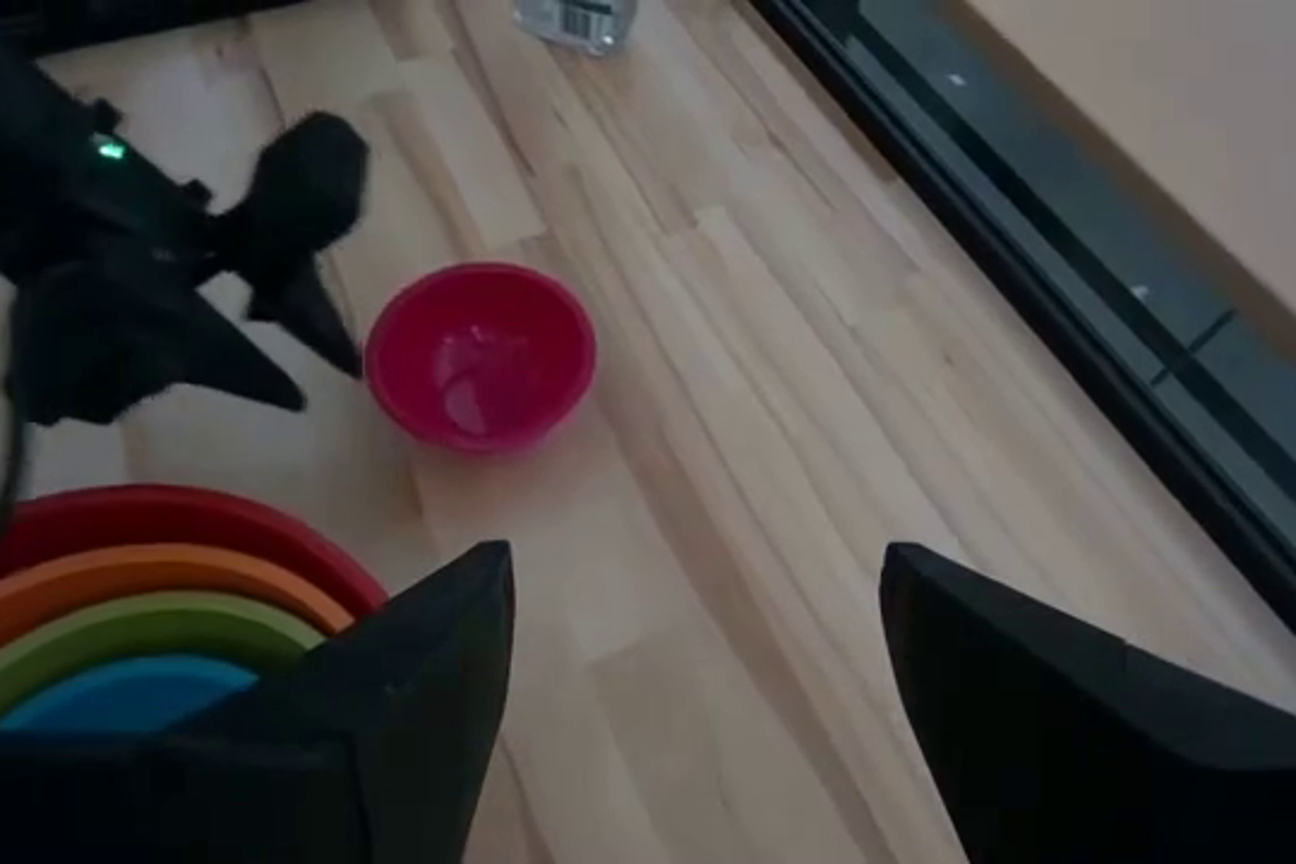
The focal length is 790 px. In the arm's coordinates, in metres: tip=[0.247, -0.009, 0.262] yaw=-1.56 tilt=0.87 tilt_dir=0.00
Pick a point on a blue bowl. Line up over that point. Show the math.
Blue bowl: pixel (140, 694)
Going straight down, the gripper lands at: (626, 779)
Gap right in the image ≈ -0.185 m
Gap up in the image ≈ 0.019 m
Image right, in the arm's axes = (cos(yaw), sin(yaw)) = (cos(-1.56), sin(-1.56)) = (0.011, -1.000)
Image up, in the arm's axes = (-sin(yaw), cos(yaw)) = (1.000, 0.011)
Move = gap right · image right + gap up · image up = -0.185 · (0.011, -1.000) + 0.019 · (1.000, 0.011) = (0.017, 0.185) m
New position = tip + move = (0.247, -0.009) + (0.017, 0.185) = (0.264, 0.176) m
Length of the move = √(0.017² + 0.185²) = 0.186 m
Lined up before moving (within 0.02 m)? 0.186 ≥ 0.02, so no
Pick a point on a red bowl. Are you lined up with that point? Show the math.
Red bowl: pixel (481, 344)
Going straight down, the gripper lands at: (626, 779)
Gap right in the image ≈ -0.083 m
Gap up in the image ≈ 0.225 m
Image right, in the arm's axes = (cos(yaw), sin(yaw)) = (cos(-1.56), sin(-1.56)) = (0.011, -1.000)
Image up, in the arm's axes = (-sin(yaw), cos(yaw)) = (1.000, 0.011)
Move = gap right · image right + gap up · image up = -0.083 · (0.011, -1.000) + 0.225 · (1.000, 0.011) = (0.224, 0.085) m
New position = tip + move = (0.247, -0.009) + (0.224, 0.085) = (0.471, 0.076) m
Length of the move = √(0.224² + 0.085²) = 0.240 m
Lined up (within 0.02 m)? 0.240 ≥ 0.02, so no
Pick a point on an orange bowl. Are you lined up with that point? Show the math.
Orange bowl: pixel (80, 579)
Going straight down, the gripper lands at: (626, 779)
Gap right in the image ≈ -0.208 m
Gap up in the image ≈ 0.057 m
Image right, in the arm's axes = (cos(yaw), sin(yaw)) = (cos(-1.56), sin(-1.56)) = (0.011, -1.000)
Image up, in the arm's axes = (-sin(yaw), cos(yaw)) = (1.000, 0.011)
Move = gap right · image right + gap up · image up = -0.208 · (0.011, -1.000) + 0.057 · (1.000, 0.011) = (0.055, 0.209) m
New position = tip + move = (0.247, -0.009) + (0.055, 0.209) = (0.302, 0.200) m
Length of the move = √(0.055² + 0.209²) = 0.216 m
Lined up (within 0.02 m)? 0.216 ≥ 0.02, so no
